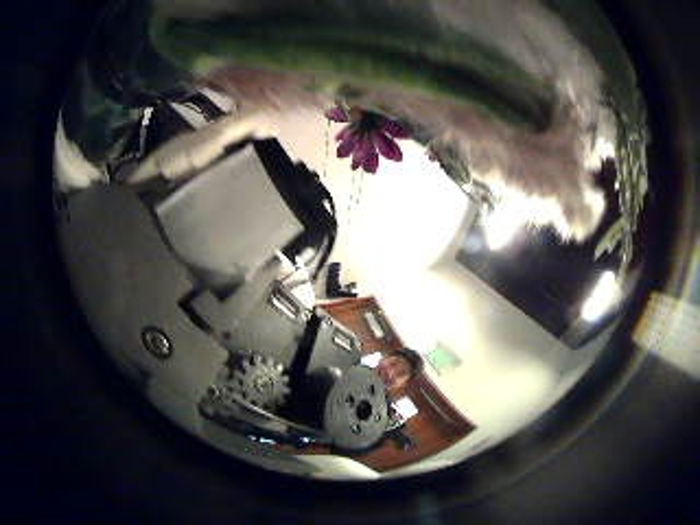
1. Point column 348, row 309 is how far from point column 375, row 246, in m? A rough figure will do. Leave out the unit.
0.7
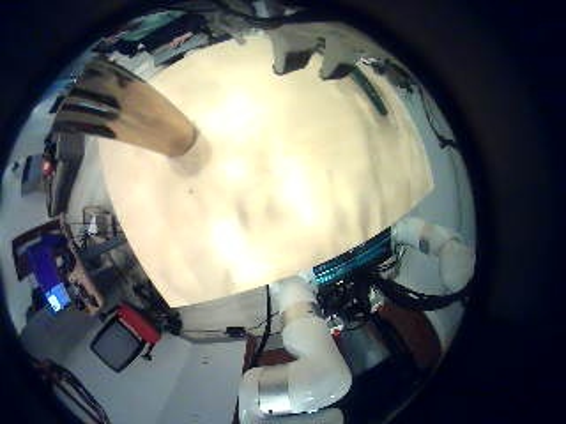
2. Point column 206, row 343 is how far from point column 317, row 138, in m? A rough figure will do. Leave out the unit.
2.2
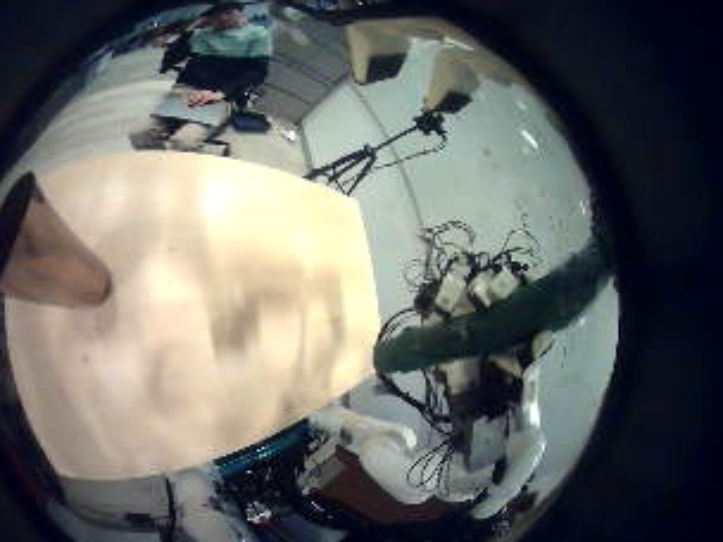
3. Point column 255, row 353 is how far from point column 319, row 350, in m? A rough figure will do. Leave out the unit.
0.2
